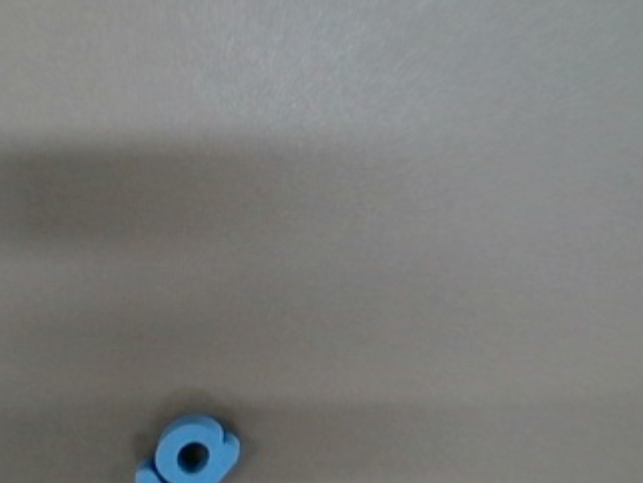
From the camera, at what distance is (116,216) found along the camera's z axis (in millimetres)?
235

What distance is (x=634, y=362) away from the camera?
0.262m

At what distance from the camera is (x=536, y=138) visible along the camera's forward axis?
0.247 meters

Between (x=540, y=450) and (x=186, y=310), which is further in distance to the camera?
(x=540, y=450)

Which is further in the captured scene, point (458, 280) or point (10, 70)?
point (458, 280)

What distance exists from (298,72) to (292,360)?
0.090m

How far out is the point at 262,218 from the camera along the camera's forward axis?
24.0 cm

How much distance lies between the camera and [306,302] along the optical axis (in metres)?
0.246

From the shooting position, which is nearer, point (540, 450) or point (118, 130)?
point (118, 130)

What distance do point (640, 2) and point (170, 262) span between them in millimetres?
161

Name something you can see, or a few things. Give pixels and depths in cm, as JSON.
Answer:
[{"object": "blue g-shaped letter", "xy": [188, 462], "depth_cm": 24.7}]

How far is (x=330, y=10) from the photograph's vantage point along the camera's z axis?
23.3 cm

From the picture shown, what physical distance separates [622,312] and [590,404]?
0.032 meters

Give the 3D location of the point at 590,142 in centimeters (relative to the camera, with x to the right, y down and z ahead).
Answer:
(8.2, -3.0, 24.9)

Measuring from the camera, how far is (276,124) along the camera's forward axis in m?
0.236

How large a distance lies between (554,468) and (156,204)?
15.9 centimetres

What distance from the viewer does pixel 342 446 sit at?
0.255 metres

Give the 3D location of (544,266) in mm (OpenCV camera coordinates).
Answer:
(70, 8, 253)
